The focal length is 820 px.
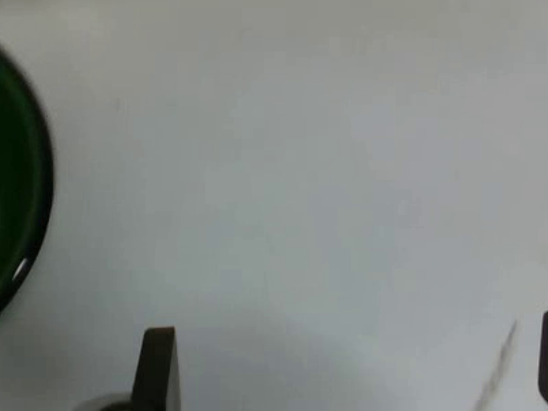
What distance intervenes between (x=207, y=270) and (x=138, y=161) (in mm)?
58

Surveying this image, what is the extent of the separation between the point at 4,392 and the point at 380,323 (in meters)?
0.15

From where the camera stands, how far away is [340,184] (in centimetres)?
34.8

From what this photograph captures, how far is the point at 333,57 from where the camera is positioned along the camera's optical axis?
0.37 m

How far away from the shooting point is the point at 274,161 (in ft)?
1.15

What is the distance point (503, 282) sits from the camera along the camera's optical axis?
33.5 centimetres

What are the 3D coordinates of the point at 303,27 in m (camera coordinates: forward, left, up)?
(0.372, -0.013, 0.079)

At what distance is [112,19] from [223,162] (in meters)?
0.09

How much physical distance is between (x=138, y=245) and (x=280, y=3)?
0.418 ft

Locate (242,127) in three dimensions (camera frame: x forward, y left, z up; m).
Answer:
(0.357, 0.014, 0.034)

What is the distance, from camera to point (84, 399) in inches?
12.62

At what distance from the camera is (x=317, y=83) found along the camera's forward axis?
0.36 m

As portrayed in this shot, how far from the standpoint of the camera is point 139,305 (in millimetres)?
332

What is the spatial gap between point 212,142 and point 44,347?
11.2cm

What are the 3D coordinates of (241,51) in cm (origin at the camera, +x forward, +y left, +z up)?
(36.9, 1.5, 6.8)

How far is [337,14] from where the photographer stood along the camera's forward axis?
0.37m

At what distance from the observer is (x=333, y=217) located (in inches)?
13.53

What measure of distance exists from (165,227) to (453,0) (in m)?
0.16
